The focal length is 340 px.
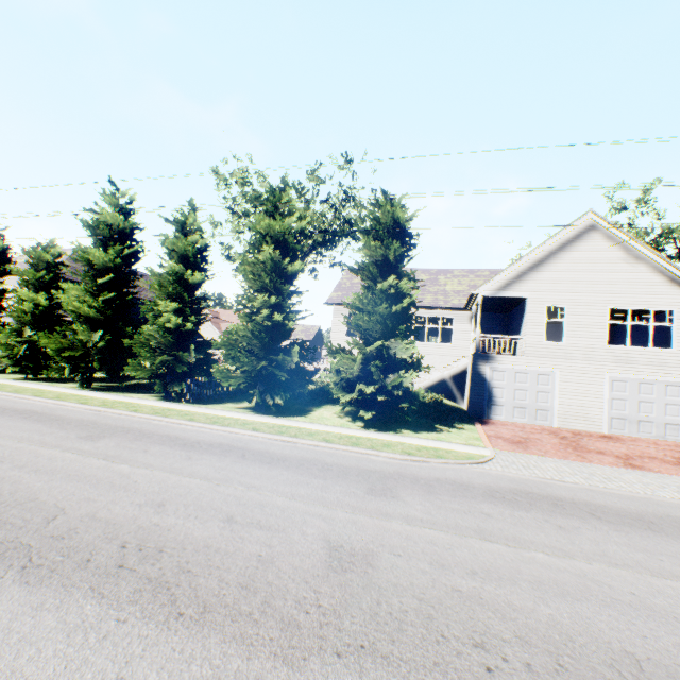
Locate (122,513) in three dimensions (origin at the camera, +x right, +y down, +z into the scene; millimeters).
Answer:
(-3333, 2664, 5215)

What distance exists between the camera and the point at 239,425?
1242cm

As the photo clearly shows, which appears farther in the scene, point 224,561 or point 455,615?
point 224,561

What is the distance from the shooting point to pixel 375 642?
3.23m

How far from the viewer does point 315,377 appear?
29.1m

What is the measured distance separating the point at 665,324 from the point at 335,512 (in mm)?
19594

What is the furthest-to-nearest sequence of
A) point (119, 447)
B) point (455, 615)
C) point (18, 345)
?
point (18, 345), point (119, 447), point (455, 615)

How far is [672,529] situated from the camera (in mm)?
6586

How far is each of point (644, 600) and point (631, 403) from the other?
16.3m

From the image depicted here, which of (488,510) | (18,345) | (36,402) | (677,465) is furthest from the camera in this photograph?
(18,345)

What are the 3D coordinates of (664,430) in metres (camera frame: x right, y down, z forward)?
(15.48, 4.33, 16.22)

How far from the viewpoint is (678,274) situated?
53.5ft

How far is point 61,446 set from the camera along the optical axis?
8297 mm

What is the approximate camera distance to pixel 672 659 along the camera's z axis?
3.35 m

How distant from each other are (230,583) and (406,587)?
2074mm

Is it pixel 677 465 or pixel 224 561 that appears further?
pixel 677 465

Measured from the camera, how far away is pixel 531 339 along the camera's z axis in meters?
18.1

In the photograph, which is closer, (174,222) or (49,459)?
(49,459)

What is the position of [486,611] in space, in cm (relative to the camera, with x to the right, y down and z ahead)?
(163, 303, 380)

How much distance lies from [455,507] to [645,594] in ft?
9.42

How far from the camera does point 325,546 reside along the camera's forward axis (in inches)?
190

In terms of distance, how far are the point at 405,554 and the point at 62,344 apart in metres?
21.4

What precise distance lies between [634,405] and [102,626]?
21.4m
